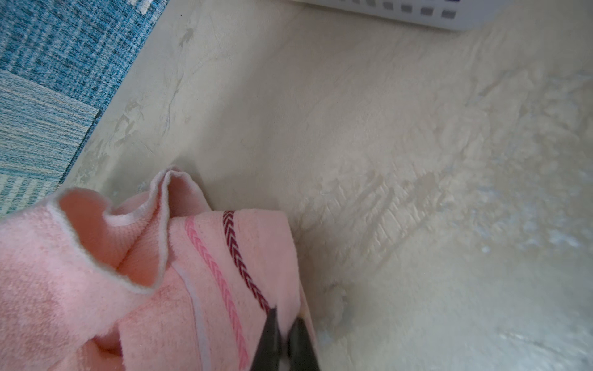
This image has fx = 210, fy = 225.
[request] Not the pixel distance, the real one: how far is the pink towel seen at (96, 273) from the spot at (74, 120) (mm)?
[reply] 284 millimeters.
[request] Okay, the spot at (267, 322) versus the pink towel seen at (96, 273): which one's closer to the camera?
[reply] The spot at (267, 322).
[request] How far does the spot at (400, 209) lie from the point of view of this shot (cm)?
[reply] 12.1 centimeters.
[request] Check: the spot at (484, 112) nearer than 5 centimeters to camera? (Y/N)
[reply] N.
